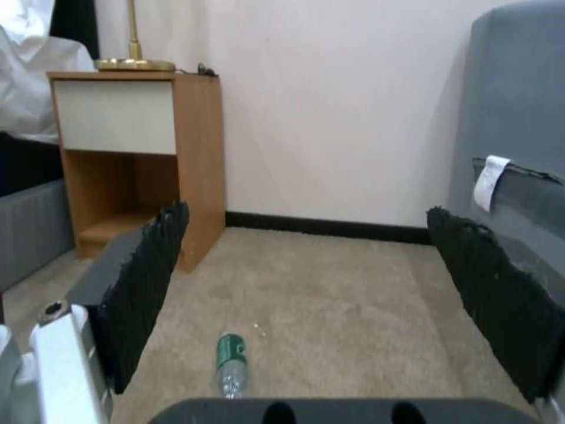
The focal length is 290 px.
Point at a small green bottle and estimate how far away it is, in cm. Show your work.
Location: (231, 360)
Edge pixels: (216, 365), (246, 365)
Apparent size = 246 - 216 = 30 px
Real size ~ 5.5 cm
Depth = focal length * real size / apparent size = 290 * 5.5 / 30 = 53.2 cm
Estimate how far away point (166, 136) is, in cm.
78.8
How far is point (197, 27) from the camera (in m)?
1.045
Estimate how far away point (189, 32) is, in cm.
105.4
